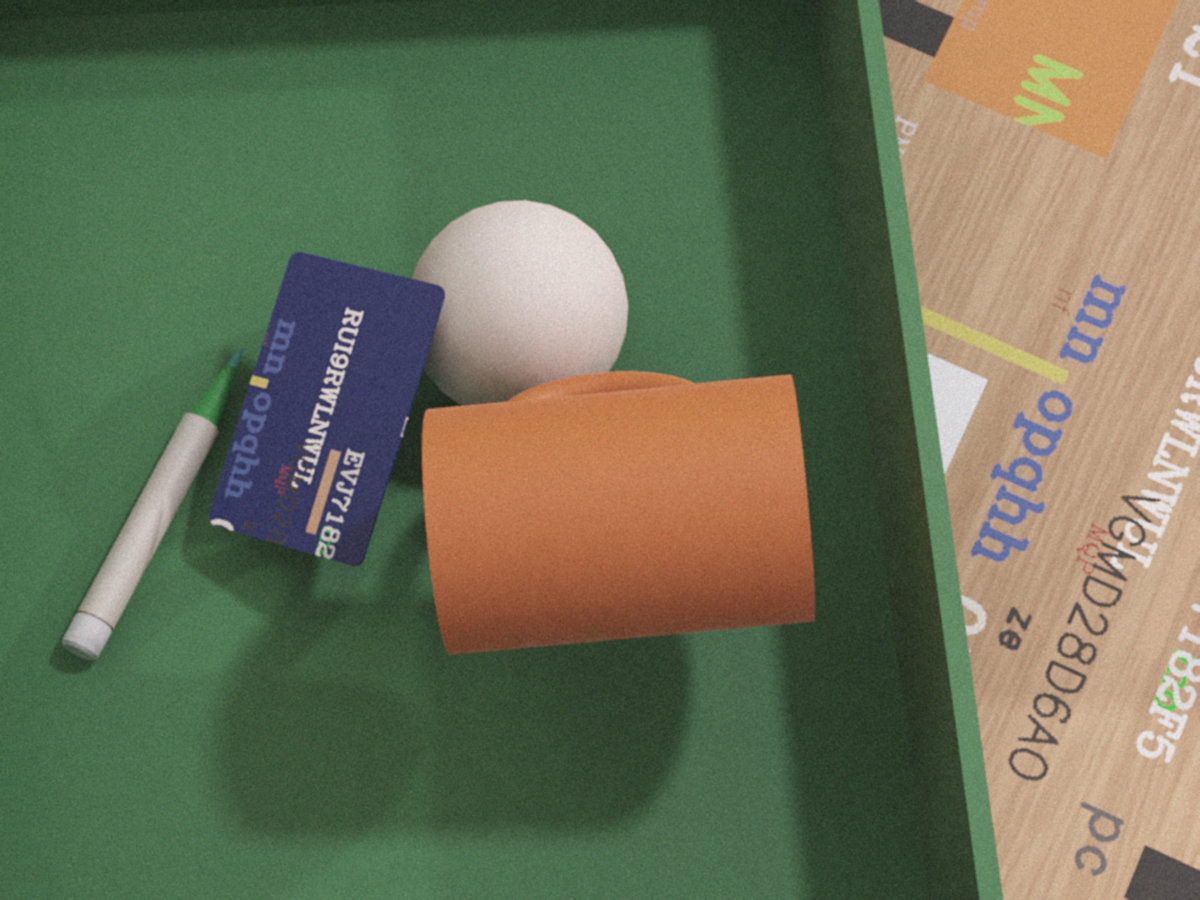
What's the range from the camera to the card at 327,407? ~78.3cm.
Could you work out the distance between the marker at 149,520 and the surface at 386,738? ~9.7cm.
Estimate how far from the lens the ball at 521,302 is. ~76.9cm.
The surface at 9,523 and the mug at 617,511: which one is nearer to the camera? The mug at 617,511.
